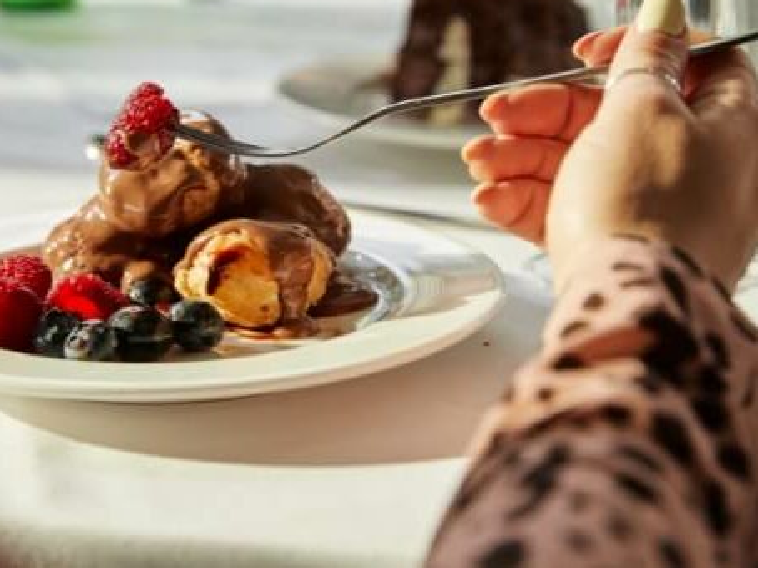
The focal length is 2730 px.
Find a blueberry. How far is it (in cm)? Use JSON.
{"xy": [141, 334], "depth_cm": 91.9}
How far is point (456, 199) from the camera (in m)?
1.235
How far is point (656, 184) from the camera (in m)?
0.820
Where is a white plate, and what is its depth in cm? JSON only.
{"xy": [383, 338], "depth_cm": 91.1}
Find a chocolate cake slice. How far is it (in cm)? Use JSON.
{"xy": [483, 42], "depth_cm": 142.3}
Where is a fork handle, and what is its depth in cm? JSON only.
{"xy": [488, 91], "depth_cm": 96.9}
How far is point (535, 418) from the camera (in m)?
0.749
